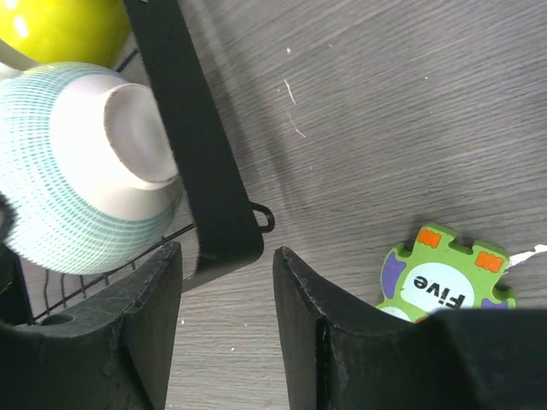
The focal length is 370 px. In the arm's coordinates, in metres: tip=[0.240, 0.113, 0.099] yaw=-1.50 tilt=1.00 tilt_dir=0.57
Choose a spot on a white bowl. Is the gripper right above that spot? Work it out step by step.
White bowl: at (66, 149)
Spot straight below the gripper: (318, 234)
Offset right in the image ~ -0.053 m
Offset up in the image ~ 0.042 m
Image right, in the arm's axes = (cos(yaw), sin(yaw)) = (cos(-1.50), sin(-1.50)) = (0.071, -0.997)
Image up, in the arm's axes = (-sin(yaw), cos(yaw)) = (0.997, 0.071)
Move = offset right * image right + offset up * image up = -0.053 * (0.071, -0.997) + 0.042 * (0.997, 0.071) = (0.038, 0.056) m
New position = tip + move = (0.240, 0.113) + (0.038, 0.056) = (0.278, 0.169) m
Distance to move = sqrt(0.038**2 + 0.056**2) = 0.068 m
Lined up (within 0.02 m)? 0.068 >= 0.02, so no
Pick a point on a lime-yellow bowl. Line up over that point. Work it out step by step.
Lime-yellow bowl: at (58, 30)
Spot straight below the gripper: (318, 234)
Offset right in the image ~ -0.117 m
Offset up in the image ~ 0.118 m
Image right, in the arm's axes = (cos(yaw), sin(yaw)) = (cos(-1.50), sin(-1.50)) = (0.071, -0.997)
Image up, in the arm's axes = (-sin(yaw), cos(yaw)) = (0.997, 0.071)
Move = offset right * image right + offset up * image up = -0.117 * (0.071, -0.997) + 0.118 * (0.997, 0.071) = (0.109, 0.125) m
New position = tip + move = (0.240, 0.113) + (0.109, 0.125) = (0.349, 0.238) m
Distance to move = sqrt(0.109**2 + 0.125**2) = 0.166 m
Already lined up (within 0.02 m)? 0.166 >= 0.02, so no
